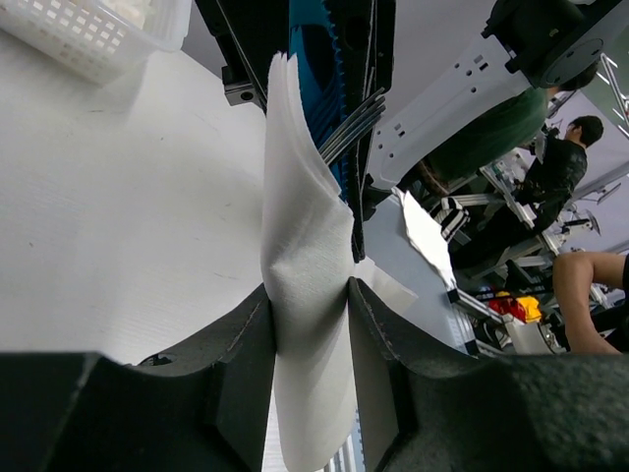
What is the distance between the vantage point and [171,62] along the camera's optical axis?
575 mm

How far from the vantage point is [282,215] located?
0.404ft

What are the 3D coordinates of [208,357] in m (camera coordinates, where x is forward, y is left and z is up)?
(0.076, 0.022, -0.023)

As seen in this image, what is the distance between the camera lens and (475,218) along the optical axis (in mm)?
4025

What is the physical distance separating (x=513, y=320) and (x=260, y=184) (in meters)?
0.909

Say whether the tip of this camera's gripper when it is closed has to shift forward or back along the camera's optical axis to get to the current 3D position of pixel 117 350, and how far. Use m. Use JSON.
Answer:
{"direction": "forward", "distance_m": 0.156}

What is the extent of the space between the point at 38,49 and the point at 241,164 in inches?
10.40

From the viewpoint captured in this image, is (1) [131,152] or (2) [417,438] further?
(1) [131,152]

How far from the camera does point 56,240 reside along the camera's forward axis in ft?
1.020

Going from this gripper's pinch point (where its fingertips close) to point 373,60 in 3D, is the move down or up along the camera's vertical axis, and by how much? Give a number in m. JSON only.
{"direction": "up", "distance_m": 0.082}

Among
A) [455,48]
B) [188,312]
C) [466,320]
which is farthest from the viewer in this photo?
[466,320]

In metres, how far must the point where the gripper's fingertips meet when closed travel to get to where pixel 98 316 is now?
0.239

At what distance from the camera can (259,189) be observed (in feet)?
1.906

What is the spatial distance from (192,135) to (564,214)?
15.467 feet

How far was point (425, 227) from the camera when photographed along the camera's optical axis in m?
1.080

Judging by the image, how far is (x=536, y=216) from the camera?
363.9 cm

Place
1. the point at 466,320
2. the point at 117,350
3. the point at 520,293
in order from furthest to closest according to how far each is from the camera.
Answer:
the point at 520,293 > the point at 466,320 > the point at 117,350

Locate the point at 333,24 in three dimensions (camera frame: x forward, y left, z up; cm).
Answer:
(12.0, -0.5, 6.9)

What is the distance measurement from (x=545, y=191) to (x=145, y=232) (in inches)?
150.36

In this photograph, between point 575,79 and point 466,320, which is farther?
point 466,320

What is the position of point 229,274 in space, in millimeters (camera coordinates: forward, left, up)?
(442, 101, -37)

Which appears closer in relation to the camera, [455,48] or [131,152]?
[131,152]

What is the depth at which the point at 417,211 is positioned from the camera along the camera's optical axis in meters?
1.097

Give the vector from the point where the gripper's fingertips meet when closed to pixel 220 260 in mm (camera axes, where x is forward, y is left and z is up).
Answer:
(293, 110, -3)

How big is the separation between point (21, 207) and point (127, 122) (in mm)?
176

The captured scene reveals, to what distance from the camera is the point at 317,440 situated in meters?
0.173

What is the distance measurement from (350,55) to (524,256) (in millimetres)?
4300
